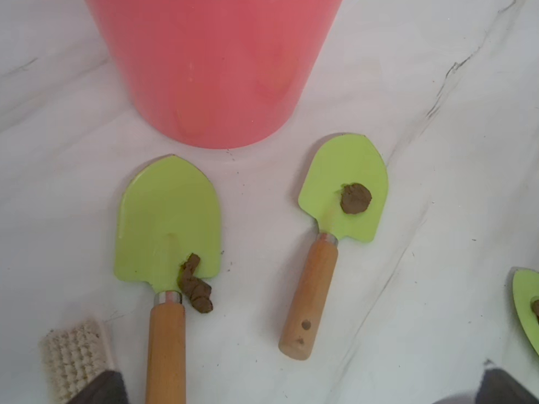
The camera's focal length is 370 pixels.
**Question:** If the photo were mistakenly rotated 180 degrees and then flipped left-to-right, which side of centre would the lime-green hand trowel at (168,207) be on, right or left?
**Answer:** left

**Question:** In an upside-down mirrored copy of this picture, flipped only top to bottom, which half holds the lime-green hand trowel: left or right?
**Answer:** left

